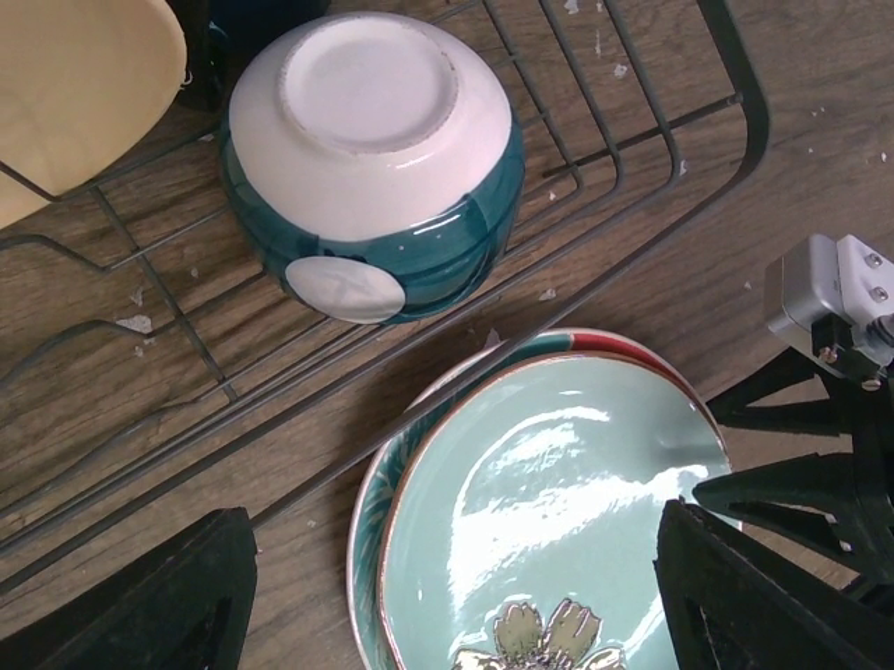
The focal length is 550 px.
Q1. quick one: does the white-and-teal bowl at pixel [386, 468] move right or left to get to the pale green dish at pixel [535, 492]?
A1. Right.

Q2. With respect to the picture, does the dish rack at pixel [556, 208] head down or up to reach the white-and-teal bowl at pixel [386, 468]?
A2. Down.

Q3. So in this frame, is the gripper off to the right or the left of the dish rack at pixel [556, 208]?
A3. Left.

